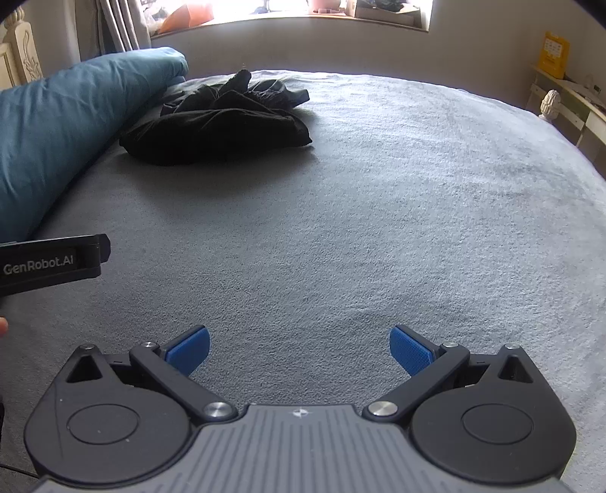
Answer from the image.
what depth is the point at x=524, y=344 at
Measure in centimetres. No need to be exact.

20 centimetres

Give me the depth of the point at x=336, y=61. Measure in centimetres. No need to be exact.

111 centimetres

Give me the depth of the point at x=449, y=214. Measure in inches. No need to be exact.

12 inches

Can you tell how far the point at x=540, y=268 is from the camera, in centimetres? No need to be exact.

25 centimetres

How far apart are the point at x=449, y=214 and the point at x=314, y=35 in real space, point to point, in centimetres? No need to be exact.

123 centimetres

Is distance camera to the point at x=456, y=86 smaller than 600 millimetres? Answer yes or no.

No

